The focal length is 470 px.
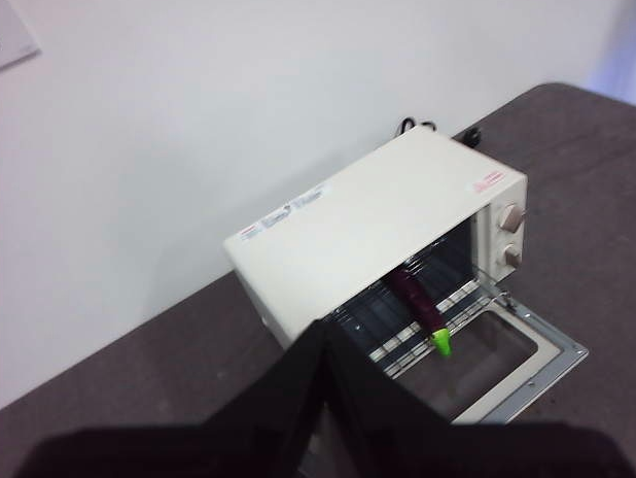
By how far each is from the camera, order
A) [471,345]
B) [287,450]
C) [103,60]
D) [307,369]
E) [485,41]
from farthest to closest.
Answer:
[485,41] → [471,345] → [103,60] → [307,369] → [287,450]

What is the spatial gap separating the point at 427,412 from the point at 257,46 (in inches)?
27.61

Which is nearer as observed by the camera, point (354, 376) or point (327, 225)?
point (354, 376)

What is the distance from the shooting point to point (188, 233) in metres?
0.809

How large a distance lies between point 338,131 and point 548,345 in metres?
0.498

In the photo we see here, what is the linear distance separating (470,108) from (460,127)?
0.043 m

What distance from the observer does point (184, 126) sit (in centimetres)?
70.3

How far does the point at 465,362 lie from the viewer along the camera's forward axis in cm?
65.2

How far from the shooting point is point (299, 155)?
84.4 centimetres

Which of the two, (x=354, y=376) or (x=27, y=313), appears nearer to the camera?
(x=354, y=376)

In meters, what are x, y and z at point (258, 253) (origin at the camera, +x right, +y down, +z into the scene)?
(-0.077, 0.019, 0.606)

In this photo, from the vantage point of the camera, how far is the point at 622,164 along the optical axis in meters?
0.846

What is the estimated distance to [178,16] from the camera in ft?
2.035

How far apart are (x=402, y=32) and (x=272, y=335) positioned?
56.8cm

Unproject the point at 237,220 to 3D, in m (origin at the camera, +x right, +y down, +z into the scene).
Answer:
(-0.147, -0.033, 0.850)

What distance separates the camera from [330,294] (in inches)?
20.83

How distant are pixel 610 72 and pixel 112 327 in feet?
4.354

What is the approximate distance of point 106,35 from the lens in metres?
0.587

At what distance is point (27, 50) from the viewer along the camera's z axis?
1.801 ft

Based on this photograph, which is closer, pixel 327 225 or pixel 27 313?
pixel 327 225

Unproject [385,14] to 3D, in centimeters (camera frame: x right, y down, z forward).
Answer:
(11.3, -37.4, 78.4)

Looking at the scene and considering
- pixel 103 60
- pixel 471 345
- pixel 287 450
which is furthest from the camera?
pixel 471 345

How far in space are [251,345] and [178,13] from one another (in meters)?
0.498
